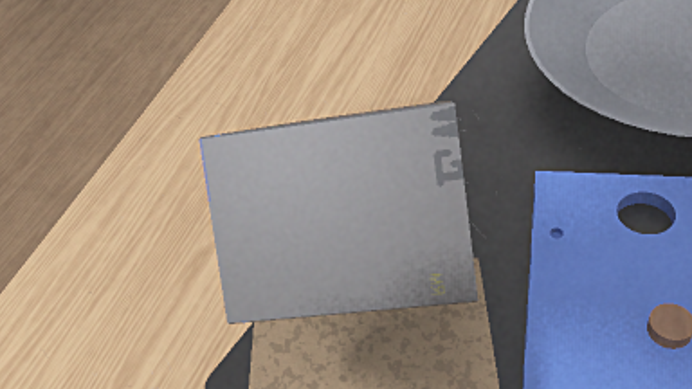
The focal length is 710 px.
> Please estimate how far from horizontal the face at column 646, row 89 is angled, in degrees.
0
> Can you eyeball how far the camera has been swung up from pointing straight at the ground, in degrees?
40
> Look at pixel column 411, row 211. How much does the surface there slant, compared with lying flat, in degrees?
47
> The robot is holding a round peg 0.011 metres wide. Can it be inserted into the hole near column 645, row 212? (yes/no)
Yes.
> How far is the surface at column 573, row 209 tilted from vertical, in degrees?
90
